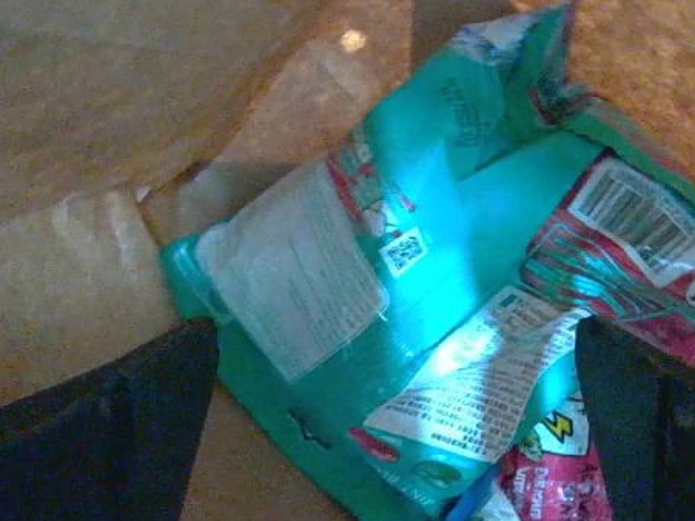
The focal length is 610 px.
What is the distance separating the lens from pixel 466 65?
15.2cm

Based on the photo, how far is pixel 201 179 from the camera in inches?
8.49

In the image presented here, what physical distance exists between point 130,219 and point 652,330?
0.158 metres

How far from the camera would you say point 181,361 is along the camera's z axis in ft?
0.422

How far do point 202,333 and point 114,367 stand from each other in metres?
0.031

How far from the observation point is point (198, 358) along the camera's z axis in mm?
138

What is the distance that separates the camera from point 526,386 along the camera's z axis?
15.9cm

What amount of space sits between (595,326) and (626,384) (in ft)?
0.075

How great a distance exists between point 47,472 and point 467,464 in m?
0.114

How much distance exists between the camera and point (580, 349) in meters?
0.145

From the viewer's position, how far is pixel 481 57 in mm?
151

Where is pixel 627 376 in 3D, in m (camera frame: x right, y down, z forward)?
(0.055, 0.023, 0.113)

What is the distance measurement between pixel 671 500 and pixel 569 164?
0.082 meters

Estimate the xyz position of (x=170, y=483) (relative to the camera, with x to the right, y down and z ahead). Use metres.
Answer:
(-0.035, 0.044, 0.122)

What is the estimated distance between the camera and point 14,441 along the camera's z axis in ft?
0.261

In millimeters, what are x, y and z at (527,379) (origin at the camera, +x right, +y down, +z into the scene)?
(48, 32, 158)

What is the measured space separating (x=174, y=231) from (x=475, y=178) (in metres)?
0.104

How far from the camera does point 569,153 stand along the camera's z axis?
147 millimetres
